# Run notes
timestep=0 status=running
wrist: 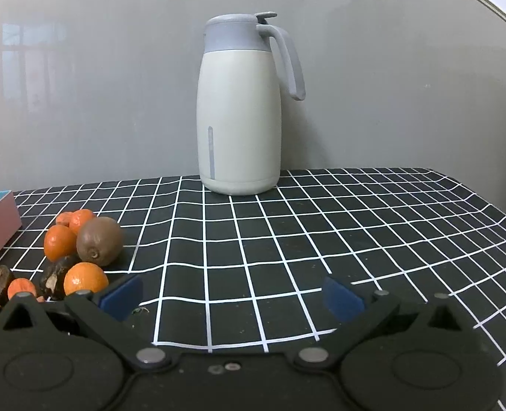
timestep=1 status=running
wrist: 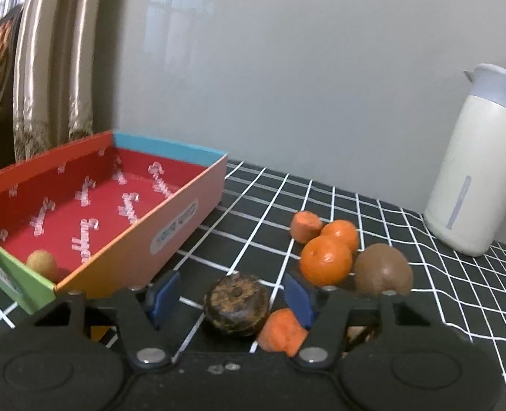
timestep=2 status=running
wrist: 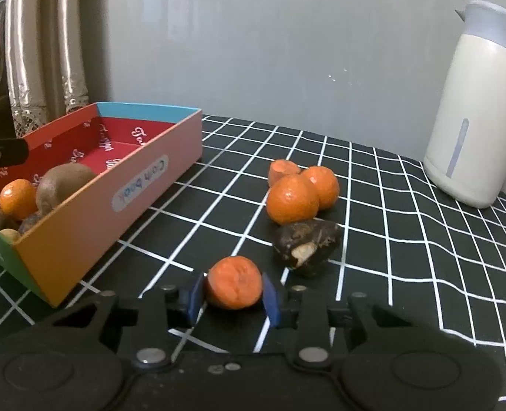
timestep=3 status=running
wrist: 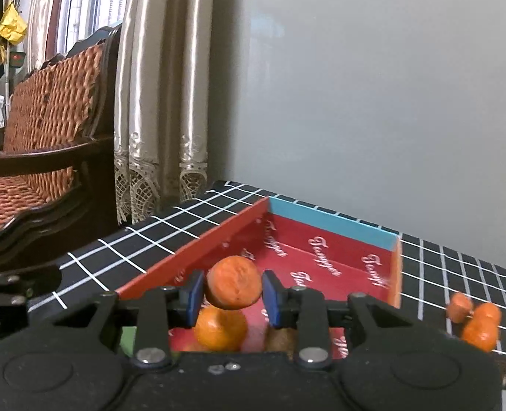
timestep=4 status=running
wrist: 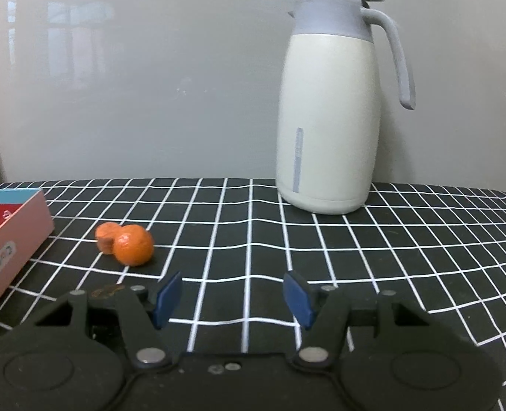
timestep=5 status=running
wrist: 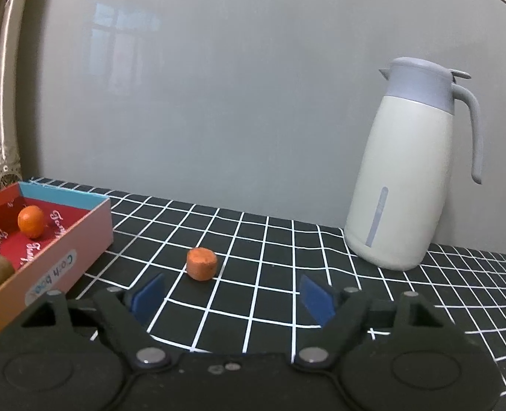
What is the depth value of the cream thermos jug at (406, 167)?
28.0 cm
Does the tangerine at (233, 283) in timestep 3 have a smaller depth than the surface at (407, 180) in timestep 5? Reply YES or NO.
YES
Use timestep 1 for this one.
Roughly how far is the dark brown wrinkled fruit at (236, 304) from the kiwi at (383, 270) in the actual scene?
11.5 cm
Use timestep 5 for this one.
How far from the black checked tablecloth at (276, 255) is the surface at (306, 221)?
14.0 cm
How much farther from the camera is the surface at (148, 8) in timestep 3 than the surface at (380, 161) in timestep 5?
11.9 cm
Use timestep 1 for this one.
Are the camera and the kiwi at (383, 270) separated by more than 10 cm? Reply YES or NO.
YES
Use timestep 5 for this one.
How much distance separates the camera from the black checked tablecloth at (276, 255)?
33.0 cm
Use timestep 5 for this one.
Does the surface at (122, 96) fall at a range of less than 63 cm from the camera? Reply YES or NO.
YES
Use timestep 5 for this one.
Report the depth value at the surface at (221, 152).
44.0 cm
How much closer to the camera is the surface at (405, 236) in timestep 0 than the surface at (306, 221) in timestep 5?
14.1 cm
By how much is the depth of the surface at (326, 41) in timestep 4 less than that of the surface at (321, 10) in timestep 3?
16.5 cm
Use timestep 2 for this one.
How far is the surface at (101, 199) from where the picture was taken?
16.5 cm
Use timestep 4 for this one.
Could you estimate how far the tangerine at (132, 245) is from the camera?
22.9 cm
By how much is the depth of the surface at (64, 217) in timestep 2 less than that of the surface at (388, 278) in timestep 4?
9.9 cm
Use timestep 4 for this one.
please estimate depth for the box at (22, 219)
22.1 cm
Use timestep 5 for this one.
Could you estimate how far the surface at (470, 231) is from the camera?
41.3 cm
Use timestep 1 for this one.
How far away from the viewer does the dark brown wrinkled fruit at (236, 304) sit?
15.7 cm
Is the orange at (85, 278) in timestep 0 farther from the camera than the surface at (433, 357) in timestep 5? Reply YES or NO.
YES
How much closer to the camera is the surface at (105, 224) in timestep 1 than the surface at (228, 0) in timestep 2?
14.3 cm
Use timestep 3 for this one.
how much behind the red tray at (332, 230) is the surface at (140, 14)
11.3 cm
